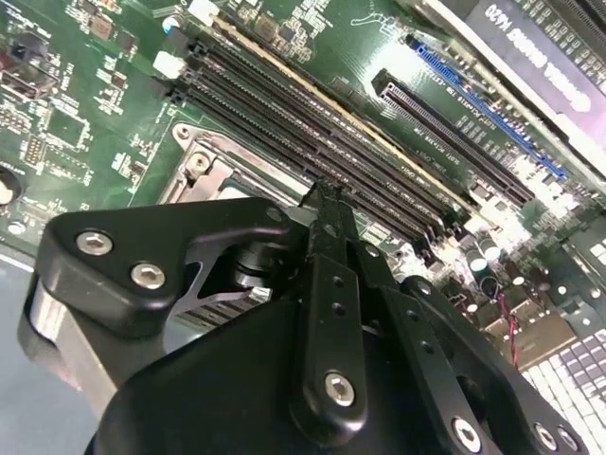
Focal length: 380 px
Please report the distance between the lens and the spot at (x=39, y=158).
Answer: Depth: 178 millimetres.
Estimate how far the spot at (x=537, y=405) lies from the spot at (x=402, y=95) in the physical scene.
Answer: Roughly 111 millimetres in a straight line.
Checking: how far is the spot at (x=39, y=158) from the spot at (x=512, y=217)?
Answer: Best guess: 234 millimetres.
